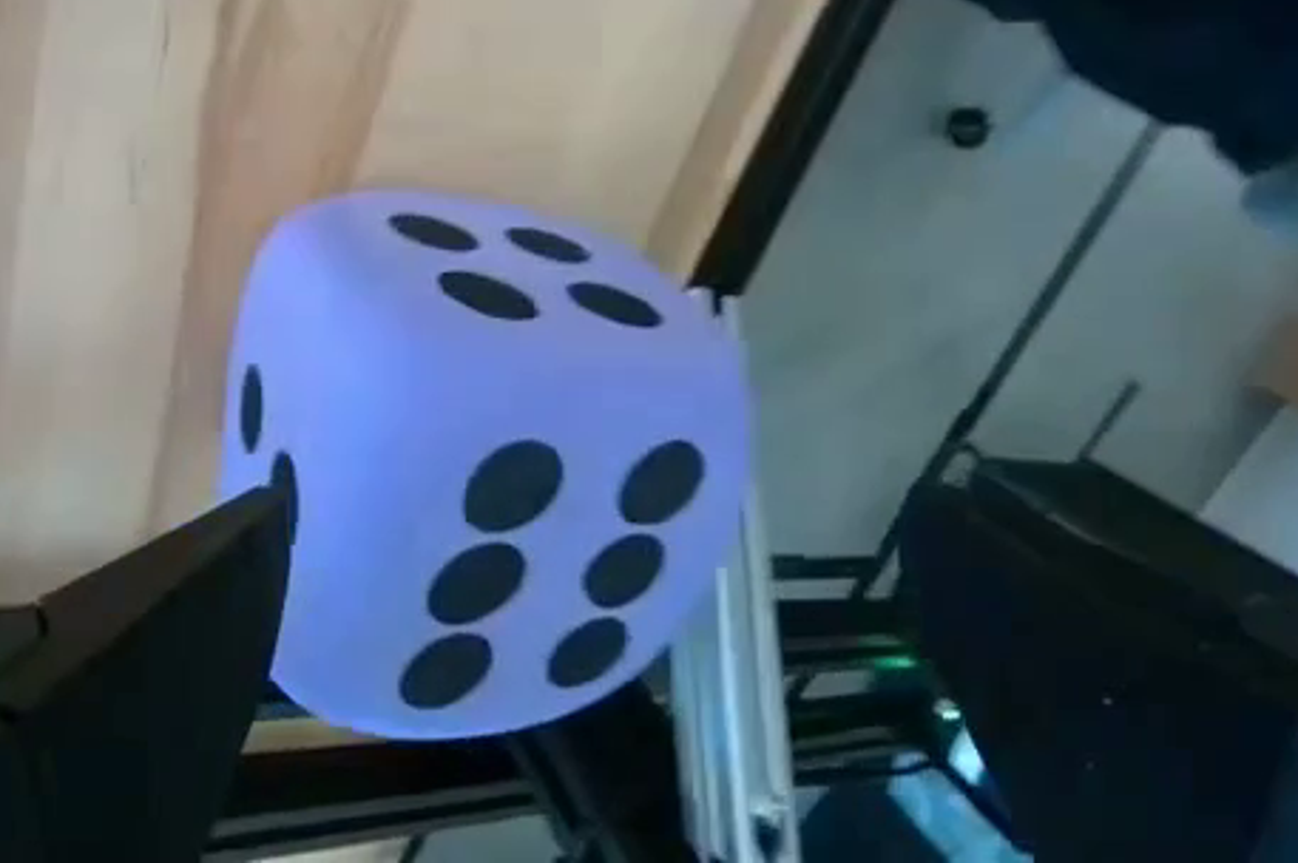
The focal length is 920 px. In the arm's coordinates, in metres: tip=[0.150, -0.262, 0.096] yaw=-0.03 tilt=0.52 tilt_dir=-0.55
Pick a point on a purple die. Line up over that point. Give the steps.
Purple die: at (484, 509)
Spot straight below the gripper: (510, 404)
Error right in the picture ~ -0.004 m
Error up in the picture ~ -0.017 m
Picture right, in the arm's axes = (cos(yaw), sin(yaw)) = (cos(-0.03), sin(-0.03)) = (1.000, -0.030)
Picture up, in the arm's axes = (-sin(yaw), cos(yaw)) = (0.030, 1.000)
Move = error right * picture right + error up * picture up = -0.004 * (1.000, -0.030) + (-0.017) * (0.030, 1.000) = (-0.005, -0.017) m
Goal = tip + move = (0.150, -0.262) + (-0.005, -0.017) = (0.145, -0.279) m
Length of the move = sqrt((-0.005)**2 + (-0.017)**2) = 0.018 m
Lined up already (within 0.02 m)? 0.018 < 0.02, so yes
